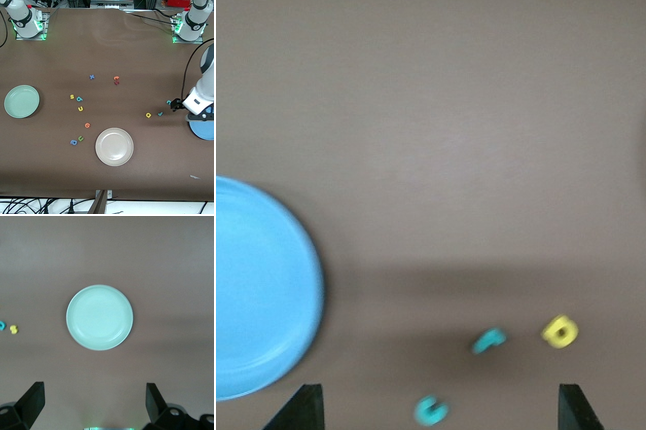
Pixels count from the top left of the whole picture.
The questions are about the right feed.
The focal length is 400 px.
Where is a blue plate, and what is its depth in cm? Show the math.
Location: (216, 288)
Edges: (229, 178), (229, 398)
Apparent size = 398 - 178 = 220 px
Physical size ≈ 19.4 cm
Distance from the camera = focal length × physical size / apparent size = 400 × 19.4 / 220 = 35.3 cm
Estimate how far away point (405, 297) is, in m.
0.371
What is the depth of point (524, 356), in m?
0.380
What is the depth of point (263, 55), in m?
0.350
